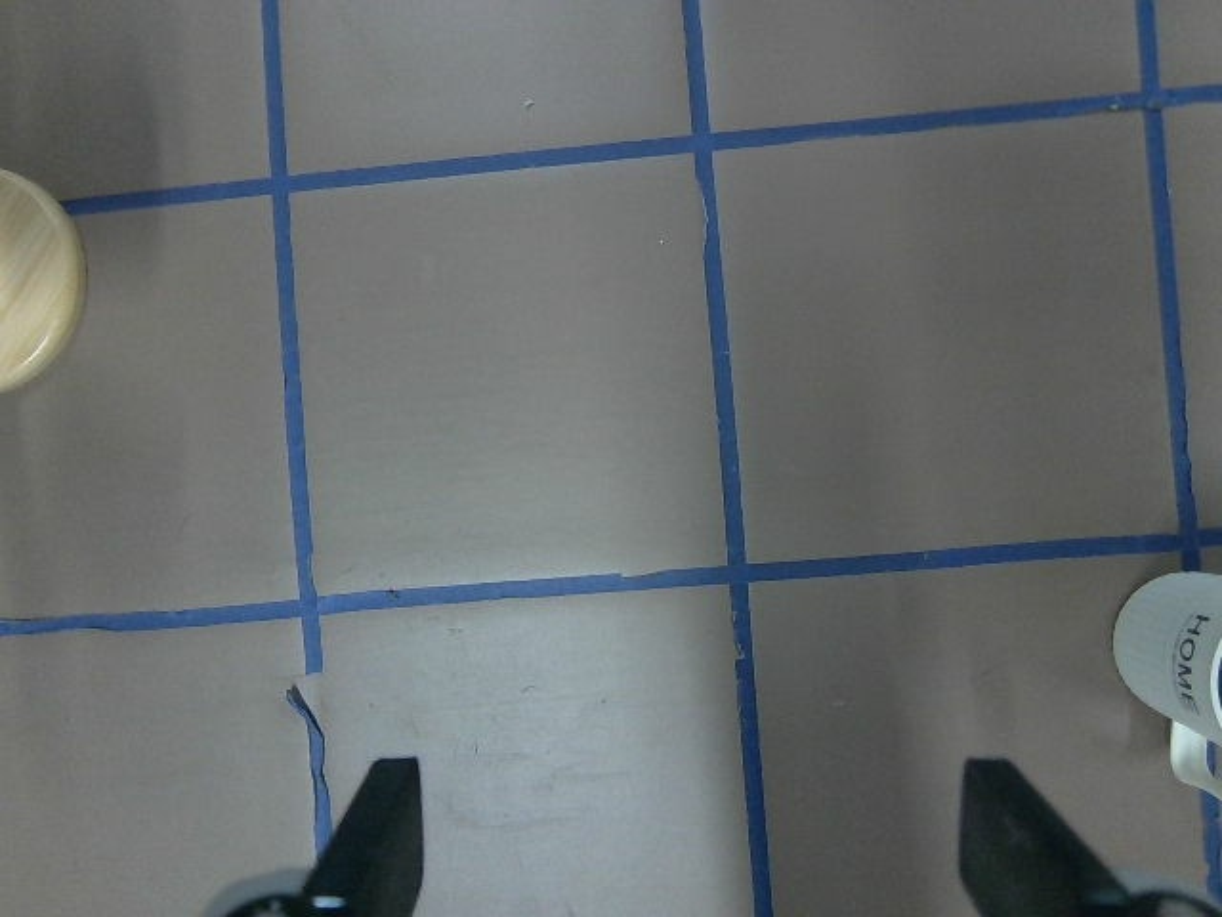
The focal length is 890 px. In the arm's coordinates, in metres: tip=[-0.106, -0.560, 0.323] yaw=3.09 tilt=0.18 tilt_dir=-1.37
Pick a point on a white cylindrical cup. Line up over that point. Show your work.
White cylindrical cup: at (1169, 625)
Spot straight below the gripper: (672, 602)
Offset right in the image ~ 0.235 m
Offset up in the image ~ -0.010 m
Image right, in the arm's axes = (cos(yaw), sin(yaw)) = (cos(3.09), sin(3.09)) = (-0.999, 0.052)
Image up, in the arm's axes = (-sin(yaw), cos(yaw)) = (-0.052, -0.999)
Move = offset right * image right + offset up * image up = 0.235 * (-0.999, 0.052) + (-0.010) * (-0.052, -0.999) = (-0.234, 0.022) m
Goal = tip + move = (-0.106, -0.560) + (-0.234, 0.022) = (-0.340, -0.538) m
Length of the move = sqrt((-0.234)**2 + 0.022**2) = 0.235 m
Lined up before the move (within 0.02 m)? 0.235 >= 0.02, so no
